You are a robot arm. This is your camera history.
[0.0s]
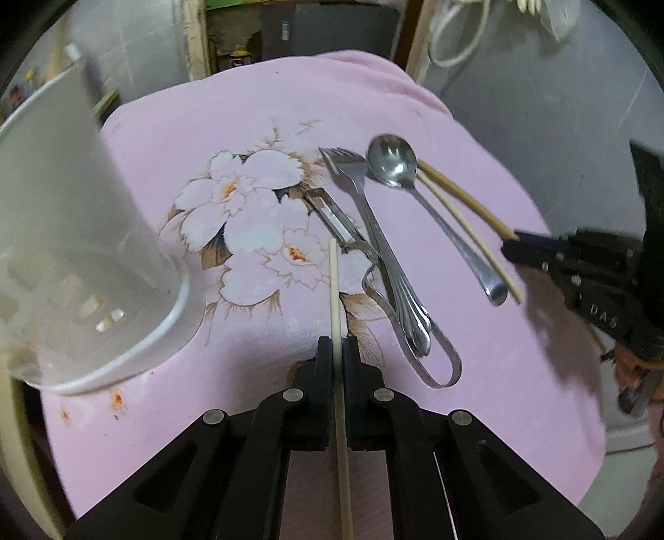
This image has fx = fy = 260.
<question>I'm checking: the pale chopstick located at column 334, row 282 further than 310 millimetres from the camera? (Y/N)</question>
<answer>N</answer>
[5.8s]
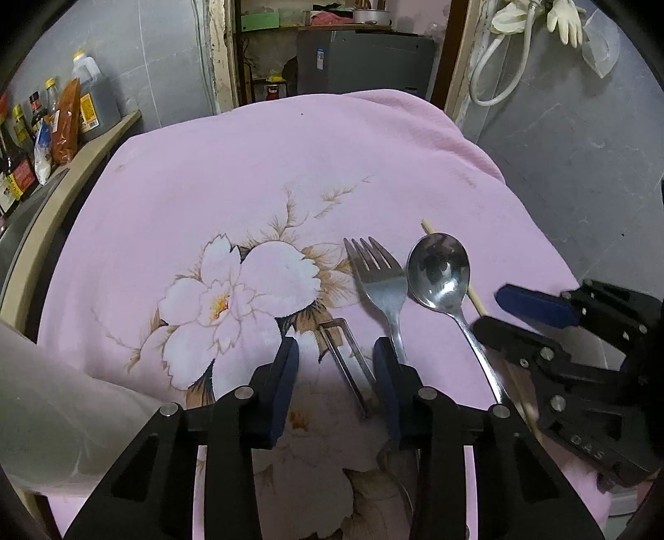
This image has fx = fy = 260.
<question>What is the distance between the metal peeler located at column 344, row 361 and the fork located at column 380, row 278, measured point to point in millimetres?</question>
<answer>47 millimetres</answer>
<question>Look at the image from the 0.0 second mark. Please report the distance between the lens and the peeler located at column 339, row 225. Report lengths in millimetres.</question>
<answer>160 millimetres</answer>
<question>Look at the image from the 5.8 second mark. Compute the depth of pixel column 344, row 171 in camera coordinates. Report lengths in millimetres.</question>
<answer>203 millimetres</answer>
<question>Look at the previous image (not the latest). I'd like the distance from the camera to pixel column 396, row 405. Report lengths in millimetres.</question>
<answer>70 millimetres</answer>
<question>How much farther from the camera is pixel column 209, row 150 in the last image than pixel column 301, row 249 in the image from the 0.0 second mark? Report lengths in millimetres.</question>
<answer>69 millimetres</answer>
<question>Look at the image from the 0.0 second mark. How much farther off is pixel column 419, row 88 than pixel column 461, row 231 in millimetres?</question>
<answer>90 millimetres</answer>
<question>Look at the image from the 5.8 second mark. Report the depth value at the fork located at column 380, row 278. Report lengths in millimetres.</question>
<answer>133 millimetres</answer>
